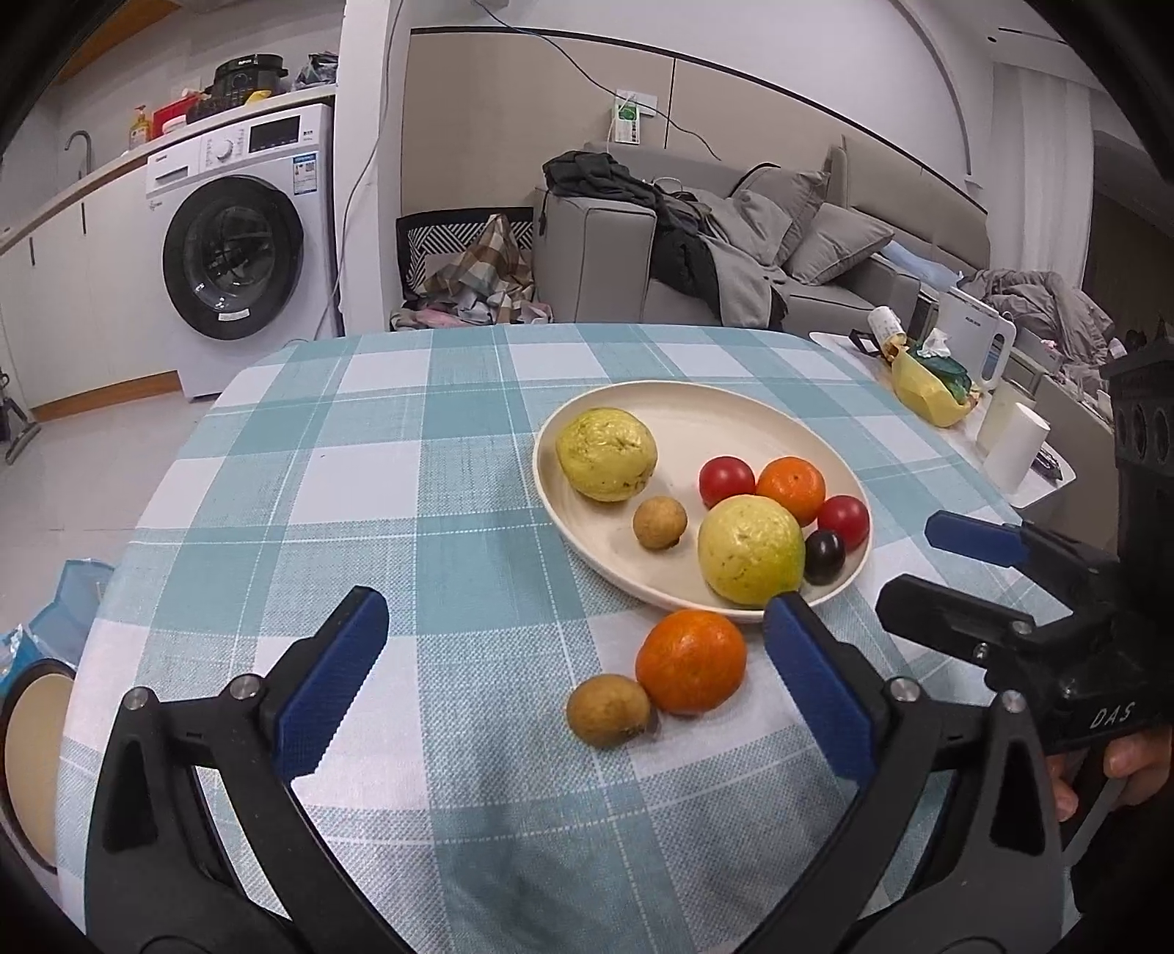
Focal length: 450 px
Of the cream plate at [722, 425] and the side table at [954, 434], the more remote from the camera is the side table.
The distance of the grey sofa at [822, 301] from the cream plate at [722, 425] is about 123.5 cm.
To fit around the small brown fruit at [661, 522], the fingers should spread 2.7 cm.
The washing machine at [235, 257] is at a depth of 103.3 cm.
